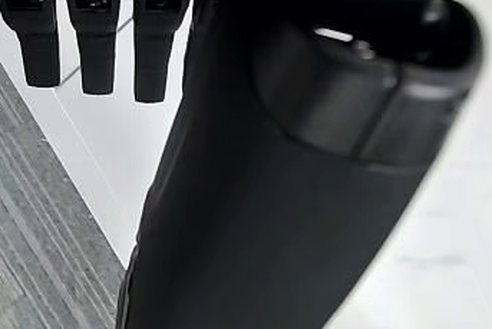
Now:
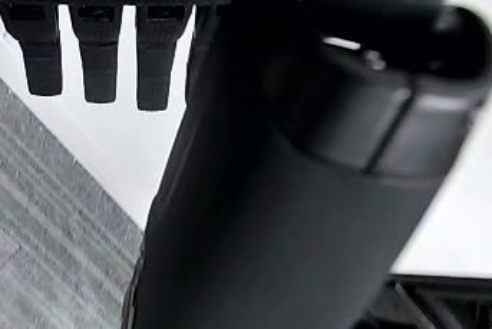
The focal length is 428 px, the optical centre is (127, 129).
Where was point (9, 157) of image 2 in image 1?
[30, 202]
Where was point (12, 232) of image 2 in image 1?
[19, 277]
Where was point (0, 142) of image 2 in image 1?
[25, 186]
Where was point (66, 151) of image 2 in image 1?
[84, 207]
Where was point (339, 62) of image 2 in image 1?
on the gripper
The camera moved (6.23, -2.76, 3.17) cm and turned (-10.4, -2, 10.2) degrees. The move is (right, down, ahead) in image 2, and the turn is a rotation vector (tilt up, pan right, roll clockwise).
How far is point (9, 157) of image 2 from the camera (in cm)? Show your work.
Match in image 1: (30, 202)
Lens distortion: small
With the camera's turn undone = (30, 202) rotated by (10.4, 2, -10.2) degrees = (54, 138)
Disparity in x = 54 − 9 = 45 px
Pixels from centre = 54 − 127 = -73 px
Depth = (focal length × move right − pixels from centre × move ahead) ÷ disparity = (428 × 6.23 − (-73) × 3.17) ÷ 45 = (2666.44 − (-231.41)) ÷ 45 = 2897.85 ÷ 45 = 64.4 cm
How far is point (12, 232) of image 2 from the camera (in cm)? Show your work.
Match in image 1: (19, 277)
Lens distortion: small
With the camera's turn undone = (19, 277) rotated by (10.4, 2, -10.2) degrees = (59, 208)
Disparity in x = 59 − 12 = 47 px
Pixels from centre = 59 − 127 = -68 px
Depth = (focal length × move right − pixels from centre × move ahead) ÷ disparity = (428 × 6.23 − (-68) × 3.17) ÷ 47 = (2666.44 − (-215.56)) ÷ 47 = 2882 ÷ 47 = 61.3 cm
